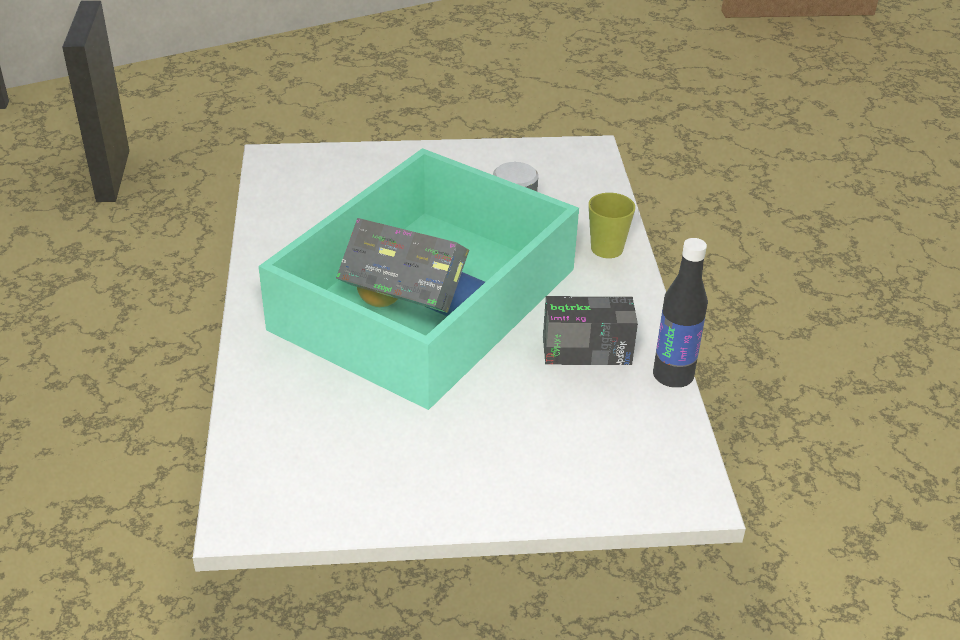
Prompt: Can u tell how long the cup at (610, 223) is
Use meters. Answer in JSON.
Response: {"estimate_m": 0.11}

Prompt: Depth reading at the box at (403, 264) (meters)? Answer in JSON.
Response: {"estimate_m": 1.71}

Prompt: For a 0.03 m opening, is the cup at (610, 223) narrow enough? Answer in JSON.
Response: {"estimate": false}

Prompt: Teleop here, how wide is the bottle at (682, 320) so I can set the jaws (meters)? Answer in JSON.
Response: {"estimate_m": 0.06}

